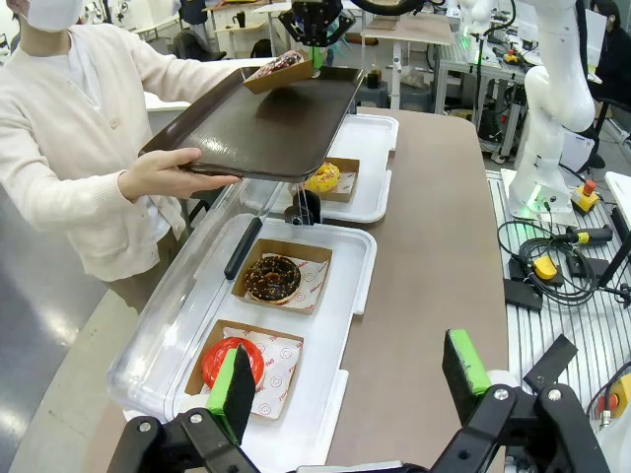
1. Depth to pixel x=430, y=93, please. I need it in cm. Just the number.
250
2. Measured from the camera, is pixel x=42, y=272 farther than pixel x=318, y=285? (Y/N)
Y
3. Which is the more distant of pixel x=71, y=290 and pixel x=520, y=136?
pixel x=520, y=136
4. Compare pixel x=117, y=346 with pixel x=569, y=260: which one is closer to the camera?
pixel x=569, y=260
